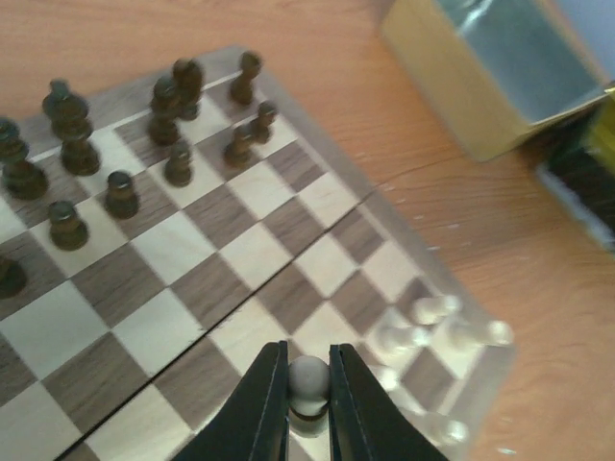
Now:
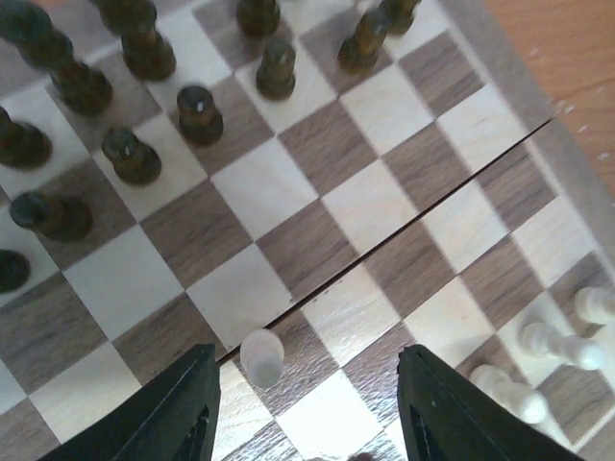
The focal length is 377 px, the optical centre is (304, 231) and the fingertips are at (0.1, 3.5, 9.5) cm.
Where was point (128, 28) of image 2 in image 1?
[72, 135]
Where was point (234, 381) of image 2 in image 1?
[156, 403]
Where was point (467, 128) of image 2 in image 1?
[318, 199]
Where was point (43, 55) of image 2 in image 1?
[6, 152]
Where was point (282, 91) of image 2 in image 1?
[184, 178]
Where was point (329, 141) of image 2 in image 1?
[220, 212]
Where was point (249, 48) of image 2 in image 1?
[158, 152]
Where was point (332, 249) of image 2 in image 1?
[230, 287]
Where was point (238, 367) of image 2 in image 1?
[160, 390]
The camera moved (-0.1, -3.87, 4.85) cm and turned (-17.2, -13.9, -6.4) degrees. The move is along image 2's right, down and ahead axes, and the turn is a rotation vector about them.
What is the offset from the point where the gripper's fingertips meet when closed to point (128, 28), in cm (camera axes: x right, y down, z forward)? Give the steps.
Same point in image 1: (72, 135)
Lens distortion: small
Corrected for the turn = (72, 135) rotated by (17.2, 13.9, 6.4) degrees = (180, -3)
Disparity in x = 180 - 128 = 52 px
Pixels from centre = 180 - 304 = -124 px
Depth = (focal length · move right - pixels from centre · move ahead) / disparity = (377 · (-0.1) - (-124) · 4.85) / 52 = (-37.7 - (-601.4)) / 52 = 563.7 / 52 = 10.8 cm
Right of the camera = (x - centre x) · depth / focal length = (128 - 304) · 10.8 / 377 = -5.0 cm
Down from the camera = (y - centre y) · depth / focal length = (28 - 231) · 10.8 / 377 = -5.8 cm
From the fingertips = (right, down, depth) - fingertips = (-5.0, -5.8, 10.8) - (0.1, 3.5, 9.5) = (-5.1, -9.3, 1.3) cm
Would closing now pinch that exact spot? no
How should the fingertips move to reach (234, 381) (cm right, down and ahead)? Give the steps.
Same point in image 1: (156, 403)
Lens distortion: small
Corrected for the turn = (156, 403) rotated by (17.2, 13.9, 6.4) degrees = (252, 263)
Disparity in y = 263 - 381 = -118 px
Pixels from centre = 263 - 231 = 32 px
Depth = (focal length · move down - pixels from centre · move ahead) / disparity = (377 · (-3.87) - 32 · 4.85) / (-118) = (-1458.99 - 155.2) / (-118) = -1614.19 / (-118) = 13.7 cm
Right of the camera = (x - centre x) · depth / focal length = (234 - 304) · 13.7 / 377 = -2.5 cm
Down from the camera = (y - centre y) · depth / focal length = (381 - 231) · 13.7 / 377 = 5.5 cm
From the fingertips = (right, down, depth) - fingertips = (-2.5, 5.5, 13.7) - (0.1, 3.5, 9.5) = (-2.6, 2.0, 4.2) cm
Would closing now pinch that exact spot? no
